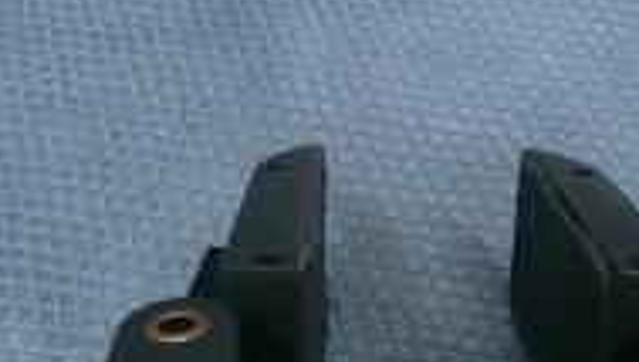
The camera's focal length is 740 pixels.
### How far does pixel (228, 55) lie from the point of view of this shot?
15.5 cm

### How far does pixel (481, 340) lie from the point of view of this shot?
10.5 cm

### How far does pixel (201, 221) lie from the point of view of this shot?
12.7 cm

### How far does pixel (289, 160) lie from the point of view of this shot?
9.5 cm

### How far does pixel (488, 309) lie from the point of view of this shot?
10.9 cm

